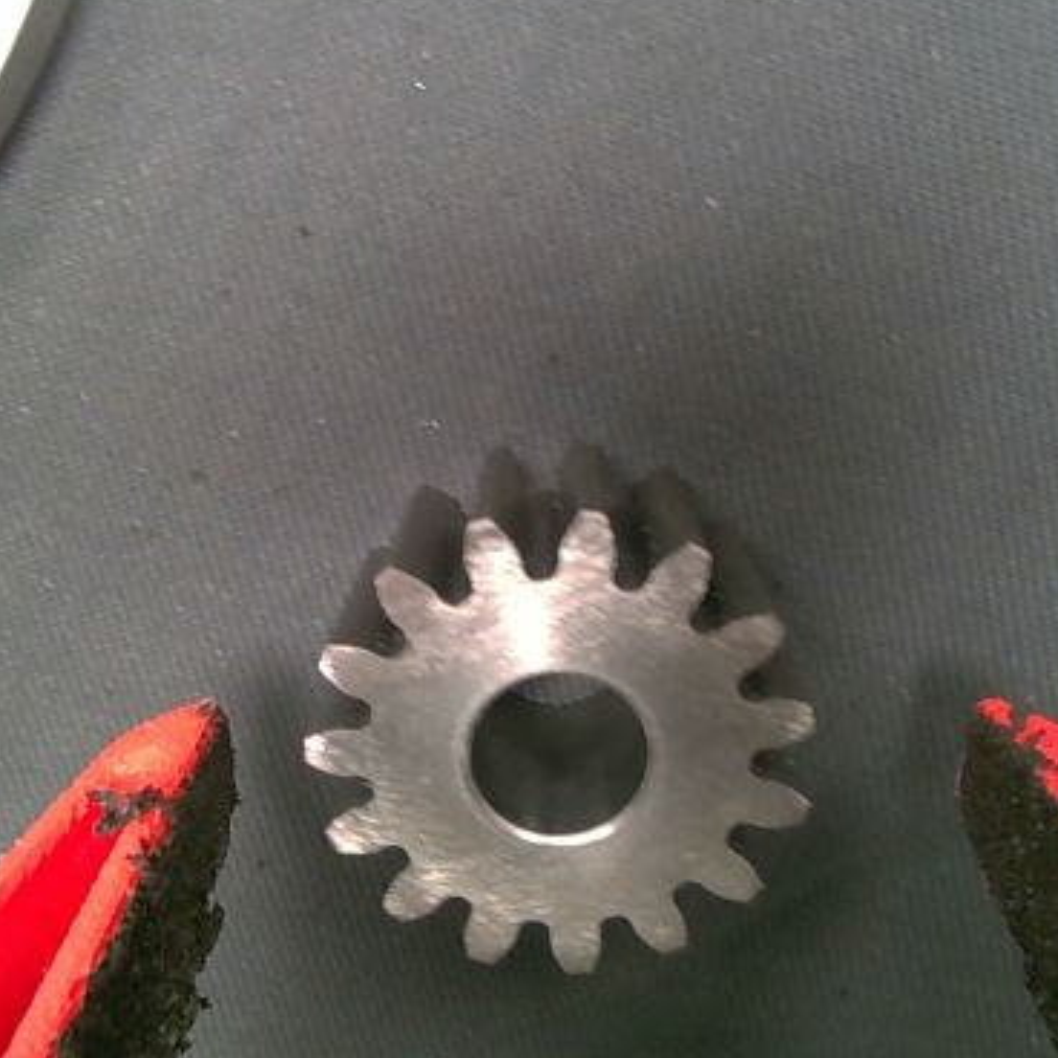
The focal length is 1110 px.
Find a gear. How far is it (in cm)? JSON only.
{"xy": [593, 582], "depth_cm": 8.8}
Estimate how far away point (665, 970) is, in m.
0.124
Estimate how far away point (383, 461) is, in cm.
11.1
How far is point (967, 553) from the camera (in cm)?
11.1
